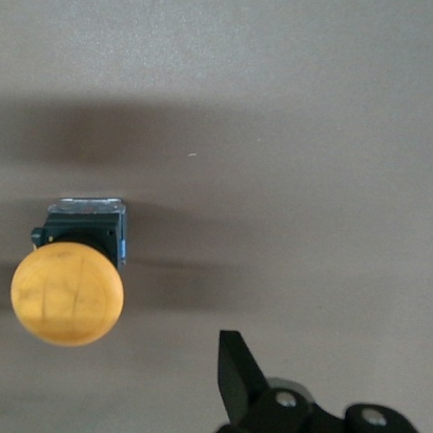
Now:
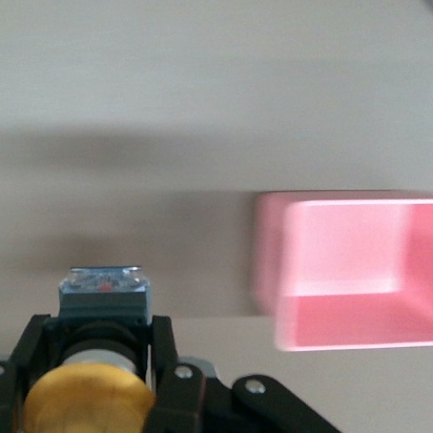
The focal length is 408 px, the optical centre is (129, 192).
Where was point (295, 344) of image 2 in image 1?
out of view
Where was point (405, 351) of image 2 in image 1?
out of view
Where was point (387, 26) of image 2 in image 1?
out of view
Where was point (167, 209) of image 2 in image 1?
out of view
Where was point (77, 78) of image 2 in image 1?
out of view
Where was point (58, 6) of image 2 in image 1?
out of view
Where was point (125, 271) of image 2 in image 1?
moved
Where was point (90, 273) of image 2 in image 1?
moved
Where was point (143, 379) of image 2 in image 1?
moved
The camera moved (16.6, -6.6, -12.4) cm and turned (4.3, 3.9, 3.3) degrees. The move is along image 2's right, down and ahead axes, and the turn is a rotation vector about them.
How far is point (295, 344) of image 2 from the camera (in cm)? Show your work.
Same point in image 1: out of view, so can't triangulate
Depth: about 29.2 cm
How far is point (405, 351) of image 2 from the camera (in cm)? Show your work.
Same point in image 1: out of view, so can't triangulate
Depth: about 37.7 cm
